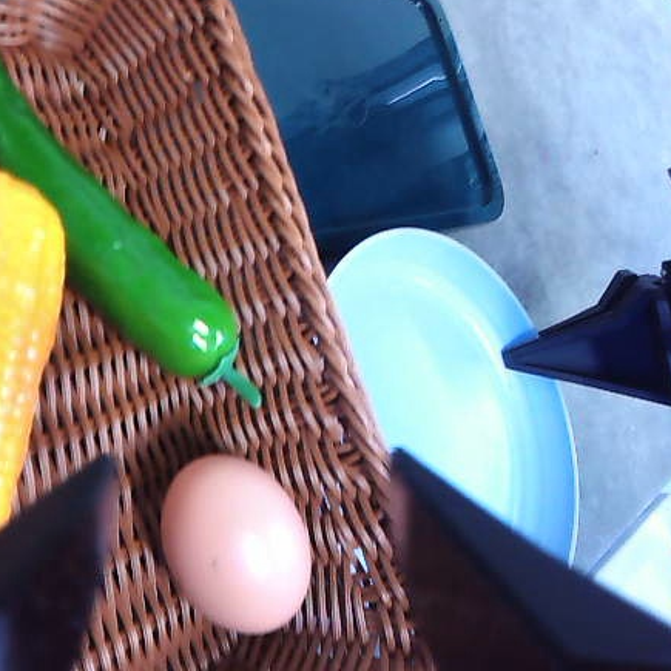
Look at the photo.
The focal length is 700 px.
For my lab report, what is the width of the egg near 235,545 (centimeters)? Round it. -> 4 cm
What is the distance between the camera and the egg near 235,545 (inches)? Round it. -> 8 in
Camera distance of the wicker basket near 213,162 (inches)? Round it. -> 10 in
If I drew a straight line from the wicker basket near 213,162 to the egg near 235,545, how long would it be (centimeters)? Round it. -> 13 cm
